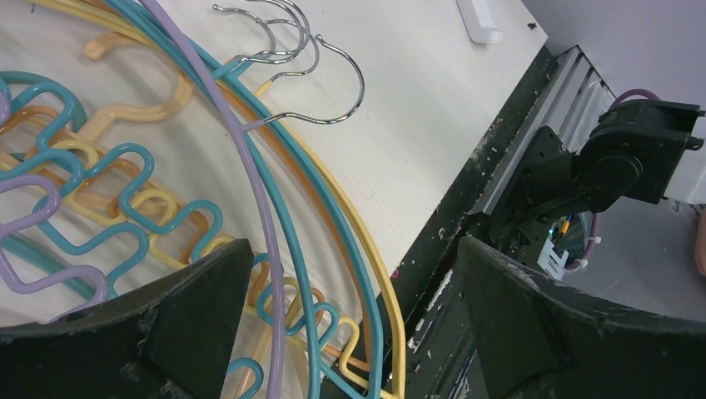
<question>What's the distance from my viewpoint to the spot at pixel column 417, row 30?
Options: 9.8 inches | 15.5 inches | 24.5 inches</question>
<answer>15.5 inches</answer>
<question>If I'm looking through this camera, how far away is the spot at pixel column 282, row 351?
Options: 8.3 inches | 5.0 inches</question>
<answer>8.3 inches</answer>
<question>I want the one farther from the camera, the spot at pixel column 204, row 268 or the spot at pixel column 162, row 78.
Options: the spot at pixel column 204, row 268 | the spot at pixel column 162, row 78</question>
<answer>the spot at pixel column 162, row 78</answer>
<question>Which lies at a shorter distance from the camera: the spot at pixel column 365, row 258 or the spot at pixel column 547, row 267?
Options: the spot at pixel column 547, row 267 | the spot at pixel column 365, row 258</question>
<answer>the spot at pixel column 365, row 258</answer>
<question>Estimate the real-world distance between the spot at pixel column 547, row 267 and the spot at pixel column 204, row 268.
Options: 4.9 inches | 10.5 inches | 15.3 inches | 7.2 inches</question>
<answer>15.3 inches</answer>
<question>What is the depth value of the spot at pixel column 226, row 333?
Options: 4.7 inches | 3.4 inches</question>
<answer>4.7 inches</answer>
<question>Kindly provide the distance between the spot at pixel column 417, row 30 and the spot at pixel column 365, row 258.
Options: 20.7 inches | 10.3 inches | 2.5 inches | 5.1 inches</question>
<answer>10.3 inches</answer>
<question>Checking: how far is the spot at pixel column 282, row 351 from the spot at pixel column 226, row 333?
Options: 2.3 inches | 4.0 inches | 6.8 inches</question>
<answer>4.0 inches</answer>
